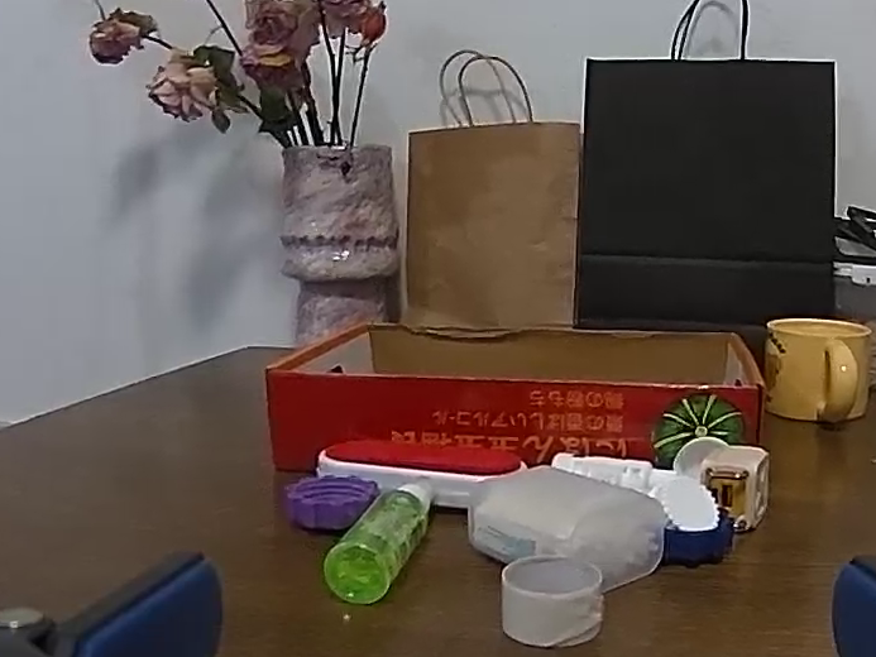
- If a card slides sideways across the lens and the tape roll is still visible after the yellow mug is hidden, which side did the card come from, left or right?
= right
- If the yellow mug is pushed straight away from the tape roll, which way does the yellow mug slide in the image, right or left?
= right
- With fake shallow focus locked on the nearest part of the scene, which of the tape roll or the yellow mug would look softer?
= the yellow mug
